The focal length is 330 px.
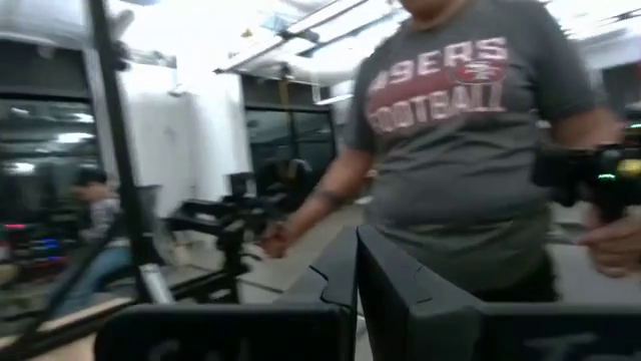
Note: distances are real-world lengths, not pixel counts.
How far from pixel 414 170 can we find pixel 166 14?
4099 mm

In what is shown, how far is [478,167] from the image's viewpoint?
62.9cm

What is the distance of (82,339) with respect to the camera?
0.632 meters

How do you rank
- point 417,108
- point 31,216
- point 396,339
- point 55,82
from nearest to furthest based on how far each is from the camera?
1. point 396,339
2. point 417,108
3. point 31,216
4. point 55,82

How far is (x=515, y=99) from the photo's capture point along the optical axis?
0.615m

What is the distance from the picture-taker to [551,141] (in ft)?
2.105

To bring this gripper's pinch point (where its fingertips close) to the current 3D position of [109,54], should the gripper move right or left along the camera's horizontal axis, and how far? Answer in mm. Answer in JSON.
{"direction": "left", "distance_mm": 497}

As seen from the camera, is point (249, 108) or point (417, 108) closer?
point (417, 108)

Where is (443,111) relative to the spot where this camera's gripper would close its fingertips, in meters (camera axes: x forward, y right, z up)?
(0.545, 0.231, 0.164)

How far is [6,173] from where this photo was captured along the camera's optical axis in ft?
12.371

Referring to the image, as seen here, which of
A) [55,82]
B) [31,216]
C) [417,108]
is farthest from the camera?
[55,82]

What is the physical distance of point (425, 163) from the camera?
2.213 ft

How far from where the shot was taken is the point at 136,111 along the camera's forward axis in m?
4.583

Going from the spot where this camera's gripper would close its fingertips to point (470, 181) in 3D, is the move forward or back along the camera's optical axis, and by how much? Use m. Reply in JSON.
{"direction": "forward", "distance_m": 0.524}

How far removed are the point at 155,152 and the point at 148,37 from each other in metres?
1.550

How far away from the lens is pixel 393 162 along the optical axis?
73.0cm

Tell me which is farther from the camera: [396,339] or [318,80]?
[318,80]

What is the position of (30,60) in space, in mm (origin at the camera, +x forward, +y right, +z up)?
(4061, -3708, 1554)

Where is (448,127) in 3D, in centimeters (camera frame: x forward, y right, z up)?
(64.7, 24.8, 11.2)

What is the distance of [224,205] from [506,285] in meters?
0.755

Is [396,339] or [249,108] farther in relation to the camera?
[249,108]

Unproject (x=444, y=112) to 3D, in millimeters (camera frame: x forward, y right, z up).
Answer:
(653, 243, 143)

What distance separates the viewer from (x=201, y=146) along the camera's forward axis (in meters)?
5.150

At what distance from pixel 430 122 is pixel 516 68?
7.16 inches

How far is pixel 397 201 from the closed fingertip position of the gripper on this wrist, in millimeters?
622

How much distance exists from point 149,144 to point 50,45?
5.553ft

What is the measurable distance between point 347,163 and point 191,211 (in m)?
0.505
